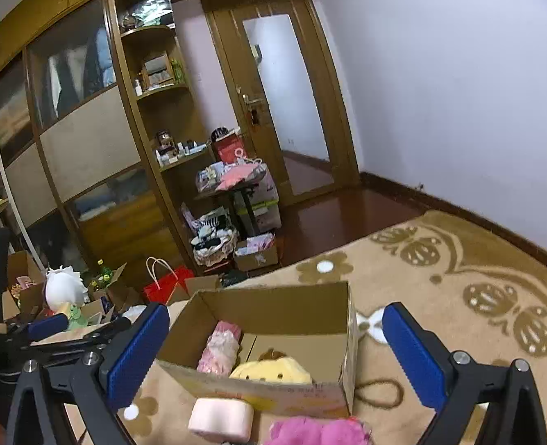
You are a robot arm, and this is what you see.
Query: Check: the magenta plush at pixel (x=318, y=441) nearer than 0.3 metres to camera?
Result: Yes.
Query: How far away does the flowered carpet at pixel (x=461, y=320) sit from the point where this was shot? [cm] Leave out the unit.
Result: 27.6
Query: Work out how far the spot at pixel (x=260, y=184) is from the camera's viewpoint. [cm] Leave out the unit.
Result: 159.0
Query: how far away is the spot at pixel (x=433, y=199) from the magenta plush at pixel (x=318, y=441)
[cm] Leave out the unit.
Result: 161.5
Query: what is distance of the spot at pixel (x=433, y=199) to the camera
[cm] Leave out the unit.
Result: 139.9
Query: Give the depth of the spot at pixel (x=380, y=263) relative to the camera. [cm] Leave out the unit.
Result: 46.9
